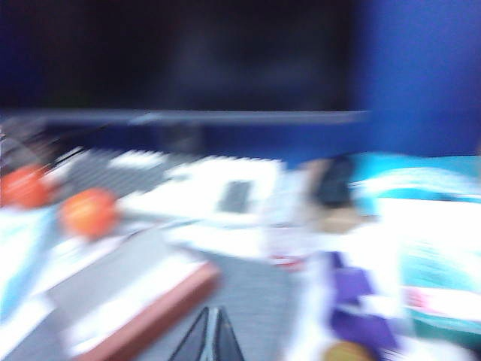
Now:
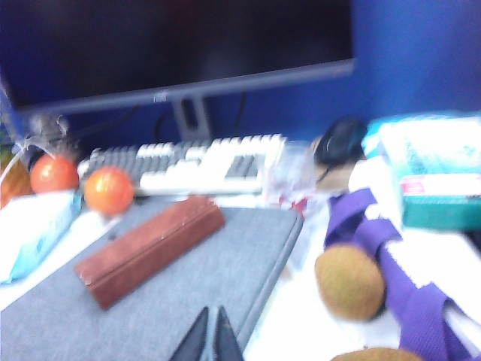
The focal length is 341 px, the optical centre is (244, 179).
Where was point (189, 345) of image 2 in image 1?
on the gripper
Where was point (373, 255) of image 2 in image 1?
[373, 358]
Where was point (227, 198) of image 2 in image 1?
[218, 233]
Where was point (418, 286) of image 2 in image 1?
out of view
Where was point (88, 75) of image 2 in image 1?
[71, 87]
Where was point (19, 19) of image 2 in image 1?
out of view
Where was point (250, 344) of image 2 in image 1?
out of view
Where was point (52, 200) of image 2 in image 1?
[31, 220]
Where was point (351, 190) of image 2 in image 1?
[351, 264]
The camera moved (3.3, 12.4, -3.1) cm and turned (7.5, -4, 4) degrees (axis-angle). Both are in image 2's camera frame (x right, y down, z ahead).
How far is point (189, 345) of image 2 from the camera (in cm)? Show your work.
Same point in image 1: it moves with the camera, so can't triangulate
Depth by eye ≈ 8.1 cm
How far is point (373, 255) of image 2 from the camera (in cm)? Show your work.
Same point in image 1: (373, 358)
Lens distortion: small
With the camera's turn undone = (373, 358) rotated by (-7.5, 4, -4) degrees = (429, 415)
Parallax in y = 415 - 255 = 160 px
Pixels from centre = 415 - 179 = 236 px
Depth = (focal length × move down - pixels from centre × move ahead) / parallax = (341 × 12.4 - 236 × (-3.1)) / 160 = (4228.4 - (-731.6)) / 160 = 4960 / 160 = 31.0 cm
